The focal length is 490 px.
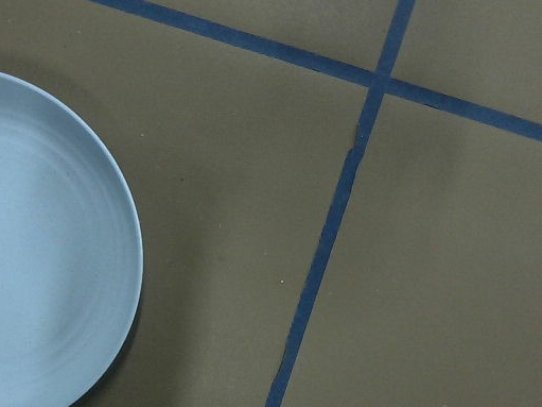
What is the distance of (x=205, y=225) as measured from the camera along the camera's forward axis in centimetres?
31.8

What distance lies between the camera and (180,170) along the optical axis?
12.43 inches

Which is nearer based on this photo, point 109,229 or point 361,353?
point 109,229

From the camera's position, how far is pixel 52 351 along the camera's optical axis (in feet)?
1.019

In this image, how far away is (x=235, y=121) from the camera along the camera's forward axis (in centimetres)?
31.6

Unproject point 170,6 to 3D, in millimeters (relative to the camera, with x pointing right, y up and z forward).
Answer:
(-64, 124, 311)

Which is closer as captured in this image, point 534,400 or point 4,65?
point 4,65

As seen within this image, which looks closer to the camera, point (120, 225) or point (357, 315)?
point (120, 225)

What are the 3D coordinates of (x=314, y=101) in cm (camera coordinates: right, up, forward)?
(2.8, 6.5, 31.7)

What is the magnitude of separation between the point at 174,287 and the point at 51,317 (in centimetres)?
8.2

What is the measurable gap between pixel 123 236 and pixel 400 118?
0.191m

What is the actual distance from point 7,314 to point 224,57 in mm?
217

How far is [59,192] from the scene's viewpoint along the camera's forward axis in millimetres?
307

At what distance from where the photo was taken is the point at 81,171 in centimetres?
30.3

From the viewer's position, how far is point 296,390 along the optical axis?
326 mm

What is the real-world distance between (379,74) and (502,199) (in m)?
0.113

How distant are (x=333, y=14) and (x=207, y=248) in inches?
6.64

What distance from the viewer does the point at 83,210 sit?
0.308 m

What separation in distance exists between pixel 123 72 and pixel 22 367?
0.202 m

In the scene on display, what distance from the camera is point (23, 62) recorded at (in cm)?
30.9

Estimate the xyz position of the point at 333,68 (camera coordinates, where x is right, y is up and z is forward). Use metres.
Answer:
(0.039, 0.085, 0.317)
